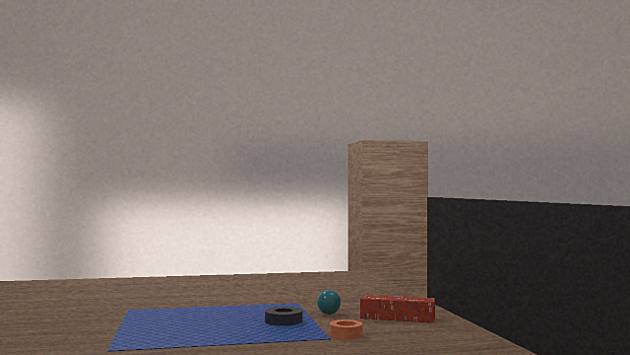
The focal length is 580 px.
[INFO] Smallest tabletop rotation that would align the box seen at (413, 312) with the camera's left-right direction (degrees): 15°
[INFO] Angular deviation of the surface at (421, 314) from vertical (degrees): 0°
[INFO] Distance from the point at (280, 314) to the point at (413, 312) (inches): 9 inches
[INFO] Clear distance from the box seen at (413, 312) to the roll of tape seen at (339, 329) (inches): 4 inches
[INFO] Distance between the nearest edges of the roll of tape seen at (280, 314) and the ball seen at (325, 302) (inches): 2 inches
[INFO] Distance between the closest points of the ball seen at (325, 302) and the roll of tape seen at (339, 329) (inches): 4 inches
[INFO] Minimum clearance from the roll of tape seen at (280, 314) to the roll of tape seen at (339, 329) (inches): 3 inches
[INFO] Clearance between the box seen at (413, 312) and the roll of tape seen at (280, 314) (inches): 4 inches
